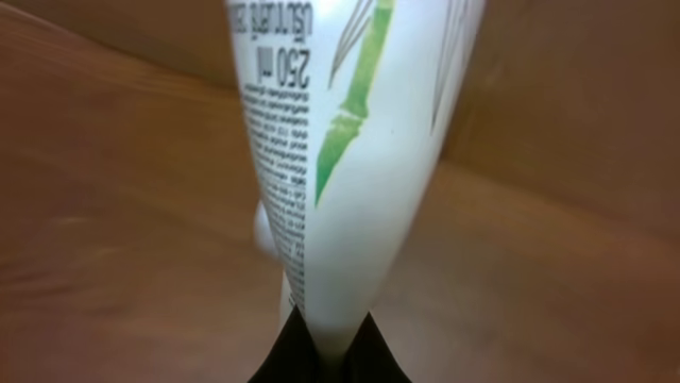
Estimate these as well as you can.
distance from camera to pixel (192, 234) (cm) = 33.2
range offset pixel (55, 62) behind pixel (672, 146) (cm) = 15.4
closest between pixel (115, 49) and pixel (512, 226) = pixel (512, 226)
d(pixel (55, 62), pixel (192, 234)) (cm) = 32.2
estimated depth of pixel (188, 38) (cm) = 40.5
d(pixel (672, 146), pixel (30, 176)) (cm) = 60.8
distance camera to pixel (30, 176) (cm) = 36.0
